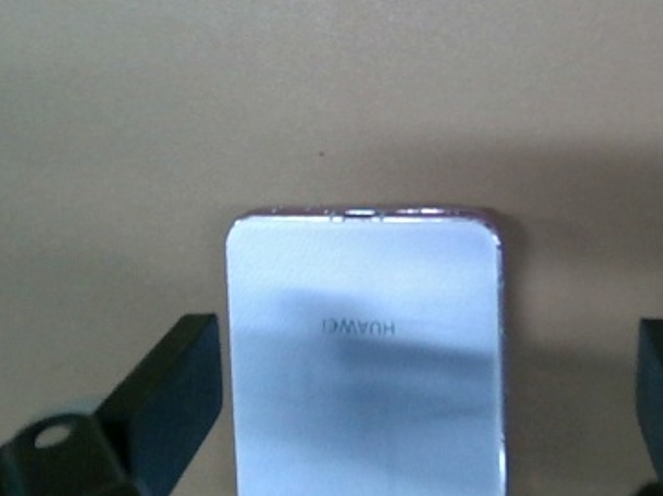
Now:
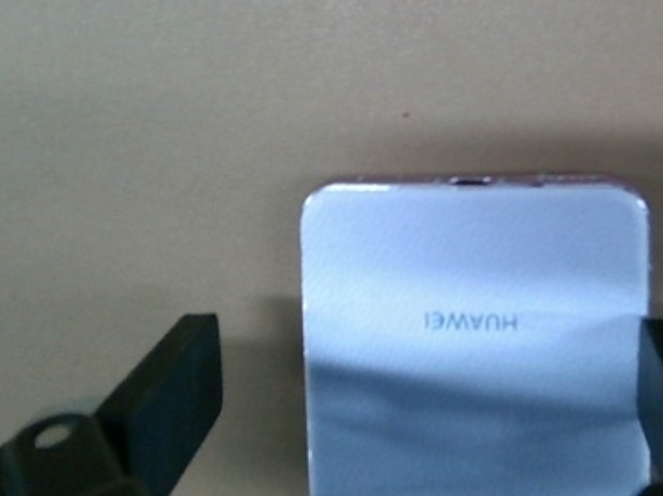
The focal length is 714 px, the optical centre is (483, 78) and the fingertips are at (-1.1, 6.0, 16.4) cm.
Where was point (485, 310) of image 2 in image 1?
[369, 318]
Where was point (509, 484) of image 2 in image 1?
[391, 458]
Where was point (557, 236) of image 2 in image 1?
[425, 260]
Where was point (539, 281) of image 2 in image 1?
[411, 296]
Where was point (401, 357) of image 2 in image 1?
[304, 354]
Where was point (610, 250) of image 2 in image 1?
[467, 272]
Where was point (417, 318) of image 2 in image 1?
[316, 324]
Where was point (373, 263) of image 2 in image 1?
[281, 279]
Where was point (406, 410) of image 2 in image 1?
[309, 396]
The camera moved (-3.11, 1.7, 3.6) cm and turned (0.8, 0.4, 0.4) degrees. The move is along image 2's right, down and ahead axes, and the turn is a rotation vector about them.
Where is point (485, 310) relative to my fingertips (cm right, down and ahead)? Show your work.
In image 1: (369, 318)
Lens distortion: small
Without the rotation = (369, 318) rotated by (-0.8, -0.4, -0.4) degrees = (365, 330)
Shift in x = 365 - 485 = -120 px
Pixels from centre = 365 - 483 = -118 px
Depth = (focal length * move right - pixels from centre * move ahead) / shift = (714 * (-3.11) - (-118) * 3.6) / (-120) = (-2220.54 - (-424.8)) / (-120) = -1795.74 / (-120) = 15.0 cm
Right of the camera = (x - centre x) * depth / focal length = (485 - 483) * 15.0 / 714 = 0.0 cm
Down from the camera = (y - centre y) * depth / focal length = (310 - 78) * 15.0 / 714 = 4.9 cm
From the fingertips = (right, down, depth) - fingertips = (0.0, 4.9, 15.0) - (-1.1, 6.0, 16.4) = (1.1, -1.1, -1.4) cm
Is that point where the fingertips would close? maybe
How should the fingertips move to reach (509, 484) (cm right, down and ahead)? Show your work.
In image 1: (391, 458)
Lens distortion: small
Without the rotation = (391, 458) rotated by (-0.8, -0.4, -0.4) degrees = (388, 472)
Shift in x = 388 - 509 = -121 px
Pixels from centre = 388 - 483 = -95 px
Depth = (focal length * move right - pixels from centre * move ahead) / shift = (714 * (-3.11) - (-95) * 3.6) / (-121) = (-2220.54 - (-342)) / (-121) = -1878.54 / (-121) = 15.5 cm
Right of the camera = (x - centre x) * depth / focal length = (509 - 483) * 15.5 / 714 = 0.6 cm
Down from the camera = (y - centre y) * depth / focal length = (484 - 78) * 15.5 / 714 = 8.8 cm
From the fingertips = (right, down, depth) - fingertips = (0.6, 8.8, 15.5) - (-1.1, 6.0, 16.4) = (1.7, 2.8, -0.9) cm
Is that point where the fingertips would close? no
